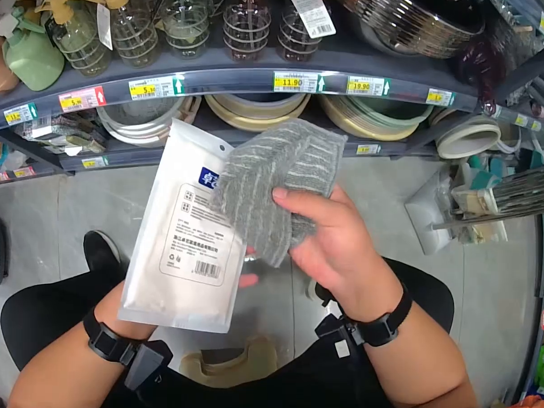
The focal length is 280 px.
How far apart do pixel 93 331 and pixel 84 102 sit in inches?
15.16

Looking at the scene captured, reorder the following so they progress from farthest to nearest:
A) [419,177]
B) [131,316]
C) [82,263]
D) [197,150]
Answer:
1. [419,177]
2. [82,263]
3. [197,150]
4. [131,316]

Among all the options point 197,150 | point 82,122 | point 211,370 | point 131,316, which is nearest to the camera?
point 131,316

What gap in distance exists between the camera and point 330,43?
42.7cm

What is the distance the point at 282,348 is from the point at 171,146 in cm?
83.6

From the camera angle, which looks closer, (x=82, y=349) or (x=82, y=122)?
(x=82, y=349)

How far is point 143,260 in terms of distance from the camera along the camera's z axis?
230 millimetres

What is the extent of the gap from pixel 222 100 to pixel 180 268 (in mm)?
465

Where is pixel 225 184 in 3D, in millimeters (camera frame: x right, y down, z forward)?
(-41, -18, 246)

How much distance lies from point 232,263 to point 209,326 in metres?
0.08

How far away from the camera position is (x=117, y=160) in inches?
28.53

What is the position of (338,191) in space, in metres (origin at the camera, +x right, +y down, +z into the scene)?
(0.070, -0.013, 0.284)

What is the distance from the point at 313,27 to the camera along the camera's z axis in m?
0.32

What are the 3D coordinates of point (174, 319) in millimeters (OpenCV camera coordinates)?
(-96, 119, 251)

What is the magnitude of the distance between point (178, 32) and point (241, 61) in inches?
5.00

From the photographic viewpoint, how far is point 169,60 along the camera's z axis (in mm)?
402

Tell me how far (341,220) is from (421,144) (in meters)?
0.85

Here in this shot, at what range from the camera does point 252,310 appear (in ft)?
2.83

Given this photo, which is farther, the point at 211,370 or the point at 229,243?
the point at 211,370

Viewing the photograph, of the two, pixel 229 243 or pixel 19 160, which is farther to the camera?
pixel 19 160

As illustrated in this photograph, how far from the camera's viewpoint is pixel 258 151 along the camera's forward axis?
270mm

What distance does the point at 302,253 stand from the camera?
282mm

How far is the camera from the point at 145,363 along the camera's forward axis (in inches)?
9.12
